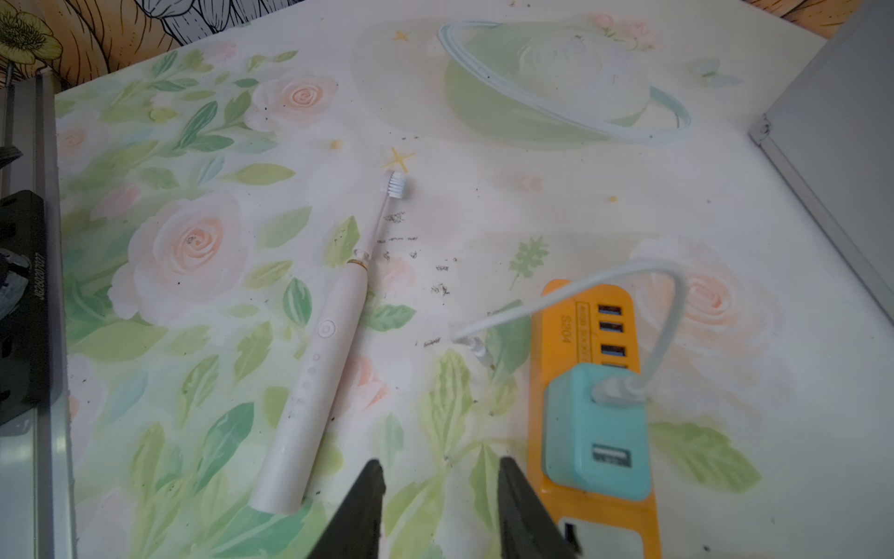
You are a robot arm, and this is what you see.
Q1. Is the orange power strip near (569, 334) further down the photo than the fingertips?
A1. no

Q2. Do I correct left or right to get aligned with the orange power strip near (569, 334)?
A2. right

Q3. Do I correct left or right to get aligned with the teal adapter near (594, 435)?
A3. right

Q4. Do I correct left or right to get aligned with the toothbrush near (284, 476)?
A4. left

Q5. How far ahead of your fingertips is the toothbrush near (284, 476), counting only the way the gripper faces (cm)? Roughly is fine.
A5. 4

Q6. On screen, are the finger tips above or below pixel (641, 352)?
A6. below

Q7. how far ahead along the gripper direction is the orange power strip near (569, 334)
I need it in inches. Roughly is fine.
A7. 3

